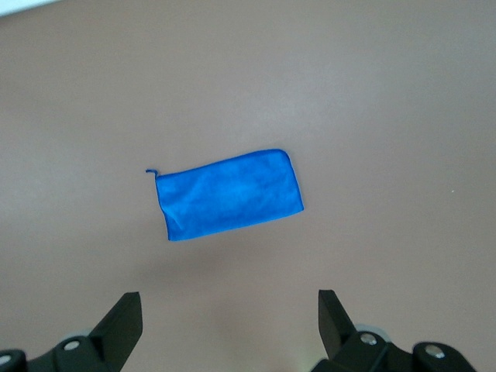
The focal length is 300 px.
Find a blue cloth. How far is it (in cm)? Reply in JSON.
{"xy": [250, 189], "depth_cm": 63.7}
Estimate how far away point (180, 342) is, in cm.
67.8
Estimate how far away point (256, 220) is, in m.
0.644
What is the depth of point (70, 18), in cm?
60.8
